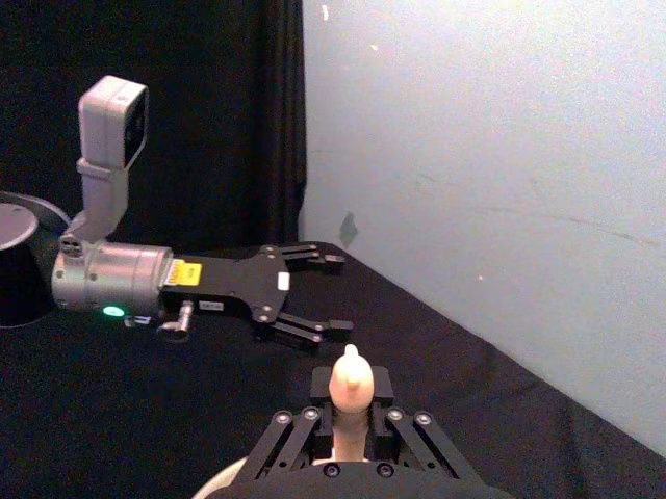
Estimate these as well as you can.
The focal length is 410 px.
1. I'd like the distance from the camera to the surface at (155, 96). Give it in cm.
It's roughly 82.3cm from the lens.
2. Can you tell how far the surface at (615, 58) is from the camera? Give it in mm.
It's 356mm away.
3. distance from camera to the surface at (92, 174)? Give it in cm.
24.6cm.
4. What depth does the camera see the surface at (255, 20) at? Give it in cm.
It's 86.8cm away.
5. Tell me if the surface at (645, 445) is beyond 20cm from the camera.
Yes
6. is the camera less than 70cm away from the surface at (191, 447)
Yes
